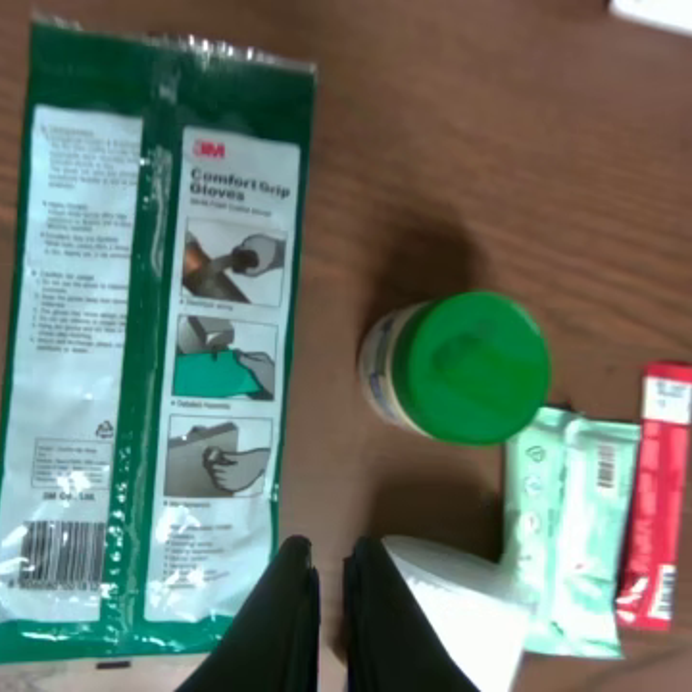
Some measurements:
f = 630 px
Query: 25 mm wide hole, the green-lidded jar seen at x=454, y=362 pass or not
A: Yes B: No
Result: B
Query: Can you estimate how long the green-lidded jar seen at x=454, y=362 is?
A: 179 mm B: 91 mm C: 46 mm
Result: B
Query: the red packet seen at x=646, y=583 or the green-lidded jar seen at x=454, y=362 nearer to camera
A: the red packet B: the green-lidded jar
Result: B
